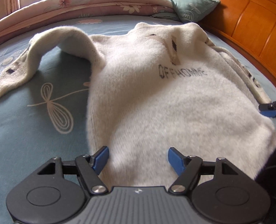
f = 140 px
From the look of it, the cream fuzzy knit sweater @ (149, 96) is 22.6cm from the camera.
From the look of it, the folded floral quilt @ (85, 6) is 62.7cm from the camera.
Out of the green pillow @ (192, 8) and the blue patterned bedsheet @ (31, 122), closest to the camera is the blue patterned bedsheet.
The scene depth at the point at (114, 111) is 18.7cm.
The distance between the camera and the point at (148, 88) comes out to 23.4cm.
Comparing how far the point at (30, 161) and the point at (94, 8) are from the camera, the nearer is the point at (30, 161).
